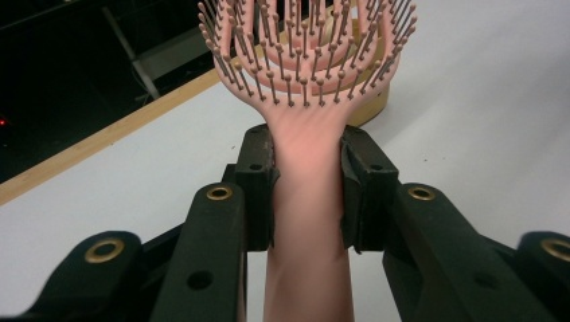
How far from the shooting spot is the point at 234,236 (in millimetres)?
61

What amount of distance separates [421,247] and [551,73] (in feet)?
1.062

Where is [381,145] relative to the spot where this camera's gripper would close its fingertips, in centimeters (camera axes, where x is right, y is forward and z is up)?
(7.4, 14.1, 1.9)

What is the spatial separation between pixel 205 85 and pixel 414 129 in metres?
0.323

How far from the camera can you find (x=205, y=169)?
28.5cm

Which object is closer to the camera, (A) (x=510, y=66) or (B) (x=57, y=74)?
(A) (x=510, y=66)

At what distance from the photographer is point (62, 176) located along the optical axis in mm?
333

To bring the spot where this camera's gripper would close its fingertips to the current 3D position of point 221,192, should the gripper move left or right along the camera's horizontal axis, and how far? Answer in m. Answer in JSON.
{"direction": "left", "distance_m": 0.027}

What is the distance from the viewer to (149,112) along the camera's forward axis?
0.440 metres

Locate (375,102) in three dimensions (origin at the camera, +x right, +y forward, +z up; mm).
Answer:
(85, 267, 53)

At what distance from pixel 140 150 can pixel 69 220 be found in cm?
10.0

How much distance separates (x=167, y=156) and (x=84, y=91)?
138.3 cm

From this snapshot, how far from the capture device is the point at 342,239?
92 millimetres

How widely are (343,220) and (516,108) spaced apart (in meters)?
0.251

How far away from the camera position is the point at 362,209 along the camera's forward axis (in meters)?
0.079

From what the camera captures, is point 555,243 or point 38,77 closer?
point 555,243

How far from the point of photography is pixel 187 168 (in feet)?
0.959

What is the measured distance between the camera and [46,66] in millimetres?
1300

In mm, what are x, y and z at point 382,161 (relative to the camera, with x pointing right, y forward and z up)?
(28, 81, 0)

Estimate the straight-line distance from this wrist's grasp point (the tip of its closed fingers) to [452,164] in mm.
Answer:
162

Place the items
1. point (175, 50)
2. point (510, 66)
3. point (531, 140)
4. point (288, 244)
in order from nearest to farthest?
point (288, 244), point (531, 140), point (510, 66), point (175, 50)

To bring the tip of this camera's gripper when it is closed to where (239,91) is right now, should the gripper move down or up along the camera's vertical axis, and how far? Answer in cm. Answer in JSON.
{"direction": "up", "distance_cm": 3.1}

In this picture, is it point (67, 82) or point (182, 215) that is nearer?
point (182, 215)

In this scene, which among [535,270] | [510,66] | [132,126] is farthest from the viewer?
[132,126]

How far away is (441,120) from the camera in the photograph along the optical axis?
0.260 m

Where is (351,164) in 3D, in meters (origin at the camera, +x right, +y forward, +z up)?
(0.021, 0.089, -0.001)

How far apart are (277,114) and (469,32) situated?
381 millimetres
